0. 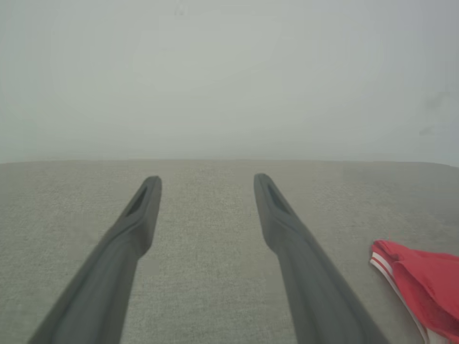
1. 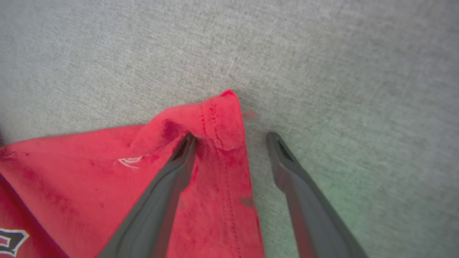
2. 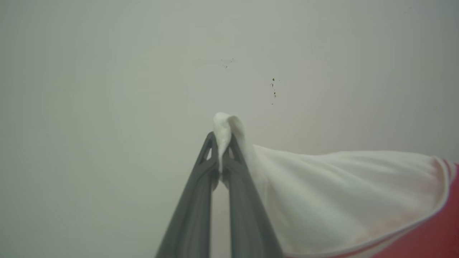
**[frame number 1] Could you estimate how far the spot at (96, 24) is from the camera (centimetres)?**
11.3

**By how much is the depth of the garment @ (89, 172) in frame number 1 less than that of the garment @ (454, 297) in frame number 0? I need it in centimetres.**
10.3

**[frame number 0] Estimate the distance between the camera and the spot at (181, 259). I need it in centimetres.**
24.7

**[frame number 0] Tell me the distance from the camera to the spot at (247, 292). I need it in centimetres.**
22.5

